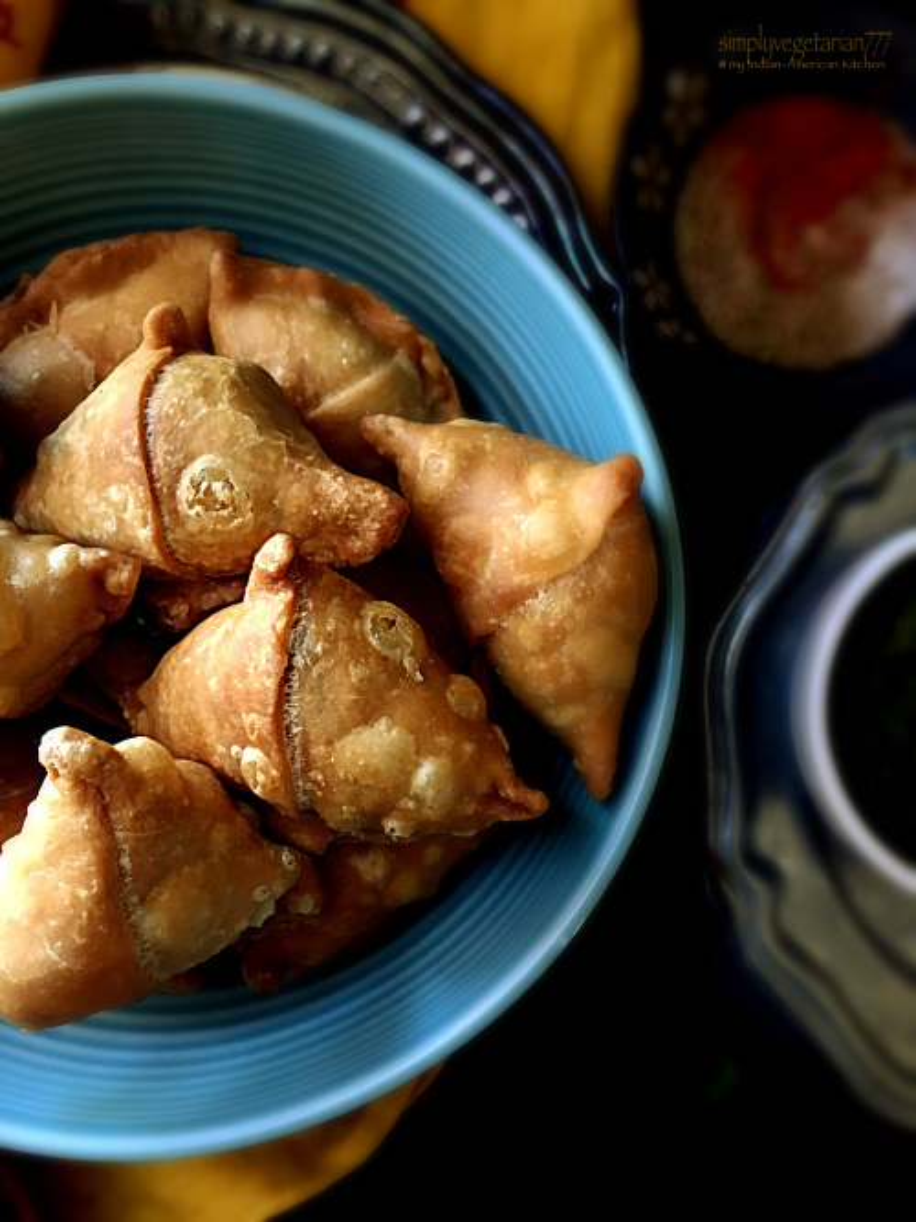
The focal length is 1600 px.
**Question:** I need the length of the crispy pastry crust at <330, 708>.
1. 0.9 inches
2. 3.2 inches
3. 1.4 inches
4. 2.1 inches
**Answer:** 2. 3.2 inches

